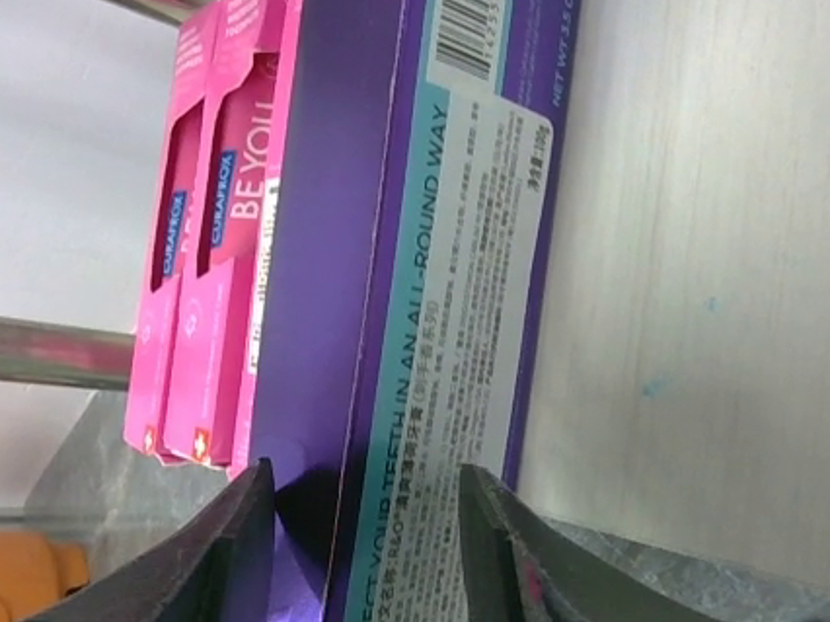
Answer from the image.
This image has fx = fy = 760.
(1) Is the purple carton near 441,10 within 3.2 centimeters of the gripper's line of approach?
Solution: No
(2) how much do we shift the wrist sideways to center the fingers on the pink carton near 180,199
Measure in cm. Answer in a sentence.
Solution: The arm's lateral step to align the jaws with the pink carton near 180,199 is 6.8 centimeters left.
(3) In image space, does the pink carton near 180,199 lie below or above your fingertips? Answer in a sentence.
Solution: In the shot, the pink carton near 180,199 is above the fingertips.
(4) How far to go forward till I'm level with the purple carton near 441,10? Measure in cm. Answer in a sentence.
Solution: The along-axis distance from the fingertips to the purple carton near 441,10 works out to 7.0 centimeters.
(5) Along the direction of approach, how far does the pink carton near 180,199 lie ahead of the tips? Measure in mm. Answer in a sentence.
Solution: Ignoring sideways offset, the pink carton near 180,199 is ahead of the fingertips along the gripper's pointing direction by 146 millimeters.
